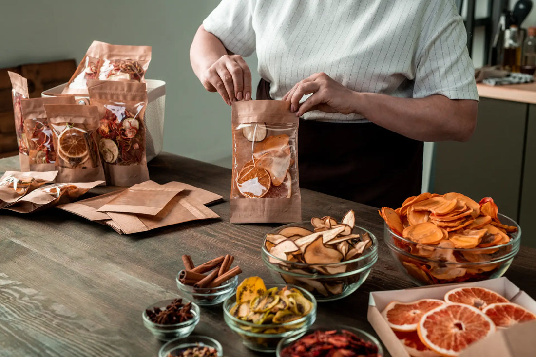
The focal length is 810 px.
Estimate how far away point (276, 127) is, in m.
1.376
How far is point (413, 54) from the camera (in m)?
1.483
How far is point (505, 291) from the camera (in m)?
1.045
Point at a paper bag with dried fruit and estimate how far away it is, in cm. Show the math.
Location: (264, 163)
Edge pixels: (263, 100), (266, 221)
Size in pixels = √((266 - 263)² + (221 - 100)²) = 121 px
Physical size ≈ 20.6 cm
Distance from the camera = focal length × physical size / size in pixels = 810 × 20.6 / 121 = 137.9 cm
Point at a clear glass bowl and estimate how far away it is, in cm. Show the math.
Location: (452, 258)
Edge pixels: (394, 260), (516, 253)
Size in pixels = √((516 - 394)² + (260 - 253)²) = 122 px
Physical size ≈ 16.4 cm
Distance from the camera = focal length × physical size / size in pixels = 810 × 16.4 / 122 = 108.9 cm
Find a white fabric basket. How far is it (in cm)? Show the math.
Location: (150, 113)
Edge pixels: (46, 90), (162, 122)
Size in pixels = √((162 - 46)² + (122 - 90)²) = 120 px
Physical size ≈ 25.6 cm
Distance from the camera = focal length × physical size / size in pixels = 810 × 25.6 / 120 = 172.8 cm
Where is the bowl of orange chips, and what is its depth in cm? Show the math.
Location: (449, 238)
Edge pixels: (384, 232), (519, 245)
Size in pixels = √((519 - 384)² + (245 - 232)²) = 136 px
Physical size ≈ 18.4 cm
Distance from the camera = focal length × physical size / size in pixels = 810 × 18.4 / 136 = 109.6 cm
